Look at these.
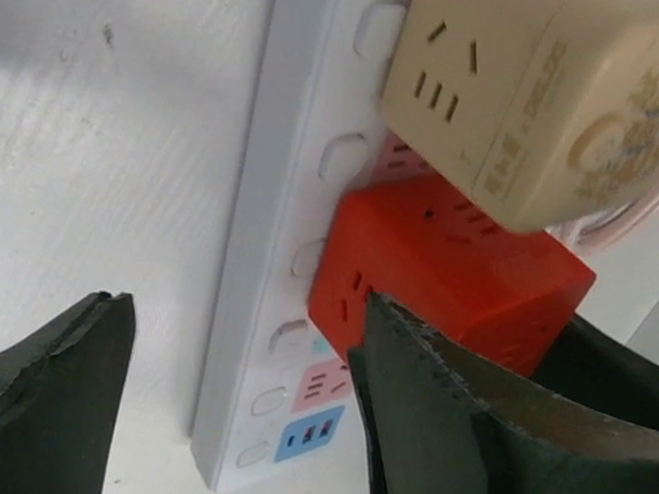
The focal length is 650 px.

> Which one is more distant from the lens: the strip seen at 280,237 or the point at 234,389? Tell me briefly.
The farther one is the point at 234,389.
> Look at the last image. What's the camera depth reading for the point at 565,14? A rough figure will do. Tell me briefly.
It's 145mm away.
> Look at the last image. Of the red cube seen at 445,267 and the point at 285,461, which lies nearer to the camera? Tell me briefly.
the red cube seen at 445,267
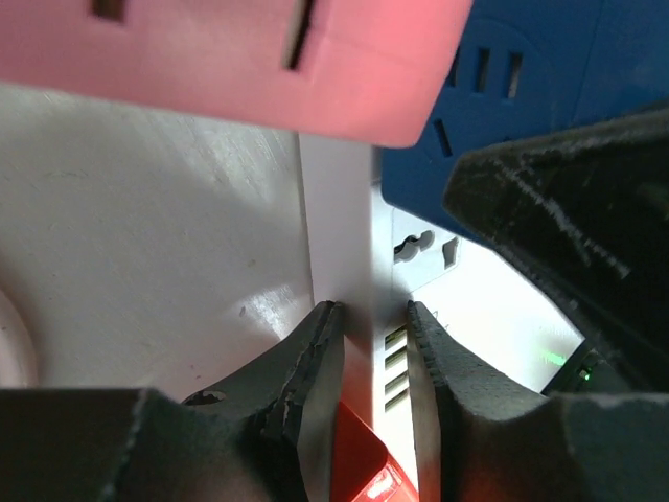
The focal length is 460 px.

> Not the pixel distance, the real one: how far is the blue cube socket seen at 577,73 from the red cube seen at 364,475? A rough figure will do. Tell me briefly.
It's about 114mm.
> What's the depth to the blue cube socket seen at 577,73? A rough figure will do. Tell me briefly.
Somewhere near 74mm.
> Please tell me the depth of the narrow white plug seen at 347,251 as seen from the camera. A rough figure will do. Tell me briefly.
It's roughly 134mm from the lens.
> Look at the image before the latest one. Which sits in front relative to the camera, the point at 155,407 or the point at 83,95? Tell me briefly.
The point at 83,95 is the nearer one.
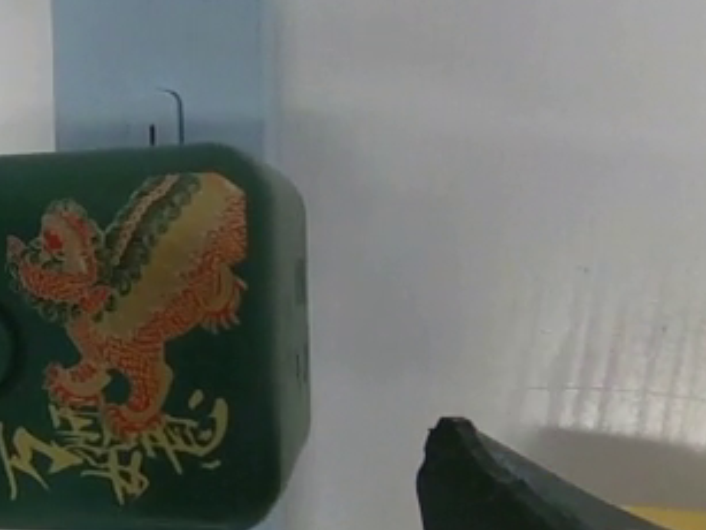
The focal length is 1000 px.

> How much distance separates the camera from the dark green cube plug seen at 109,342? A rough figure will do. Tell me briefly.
138mm from the camera.
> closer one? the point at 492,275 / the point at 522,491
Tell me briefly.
The nearer one is the point at 522,491.
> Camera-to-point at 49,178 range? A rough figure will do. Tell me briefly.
Depth: 139mm.
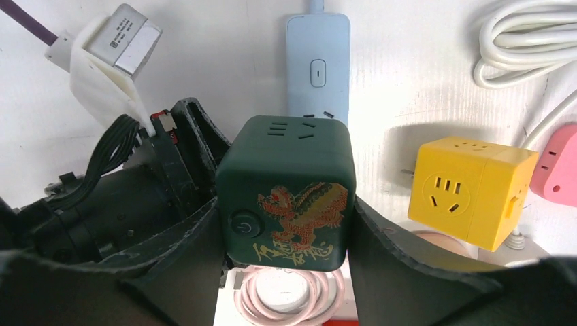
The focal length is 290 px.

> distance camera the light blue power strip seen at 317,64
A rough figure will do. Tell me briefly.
Estimated at 204mm.
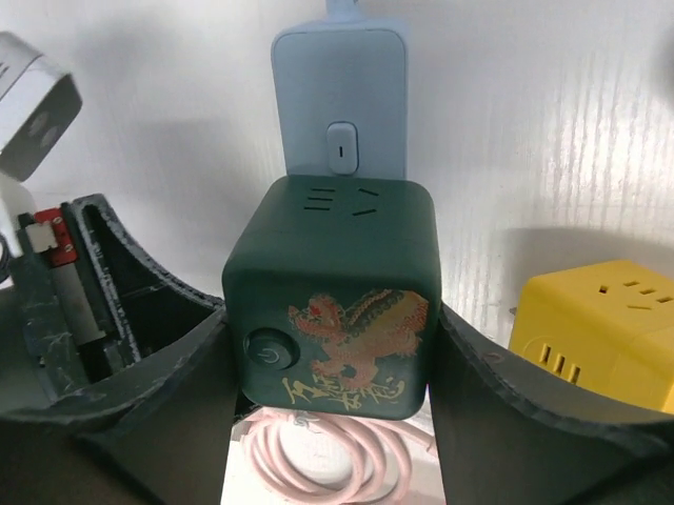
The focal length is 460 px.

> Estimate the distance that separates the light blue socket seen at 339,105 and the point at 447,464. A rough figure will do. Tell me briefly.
Close to 104mm.
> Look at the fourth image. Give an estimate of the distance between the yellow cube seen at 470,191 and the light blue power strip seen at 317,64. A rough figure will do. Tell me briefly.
Best guess: 129mm.
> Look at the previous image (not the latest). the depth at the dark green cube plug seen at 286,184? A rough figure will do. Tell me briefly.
That's 109mm.
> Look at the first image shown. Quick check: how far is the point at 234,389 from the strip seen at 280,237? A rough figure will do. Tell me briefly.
Best guess: 77mm.
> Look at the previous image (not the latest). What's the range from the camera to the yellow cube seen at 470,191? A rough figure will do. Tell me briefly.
Close to 188mm.
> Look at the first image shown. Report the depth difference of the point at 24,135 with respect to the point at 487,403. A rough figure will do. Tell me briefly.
About 86mm.
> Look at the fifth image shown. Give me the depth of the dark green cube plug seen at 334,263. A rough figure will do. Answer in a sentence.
The camera is 108mm from the dark green cube plug seen at 334,263.
